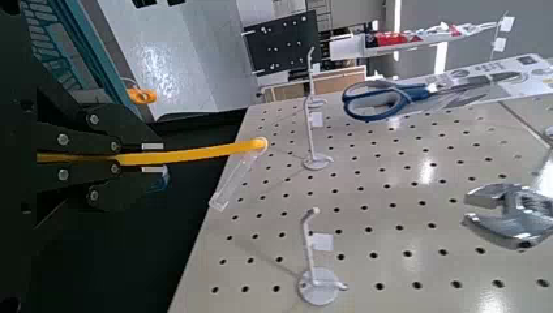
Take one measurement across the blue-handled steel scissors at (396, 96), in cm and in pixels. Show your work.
Real span ≈ 14.3 cm
Opposite edges: (344, 104), (490, 84)
Span in the image = √((490 − 344)² + (104 − 84)²) = 147 px
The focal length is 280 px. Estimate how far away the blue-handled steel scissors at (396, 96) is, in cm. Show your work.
Depth = focal length × real span / span in the image = 280 × 14.3 / 147 = 27.2 cm
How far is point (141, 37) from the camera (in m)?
2.113
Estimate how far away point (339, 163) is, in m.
0.364
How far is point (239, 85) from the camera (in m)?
4.356
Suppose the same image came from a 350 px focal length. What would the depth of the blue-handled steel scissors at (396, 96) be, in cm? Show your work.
Depth = focal length × real span / span in the image = 350 × 14.3 / 147 = 34.0 cm
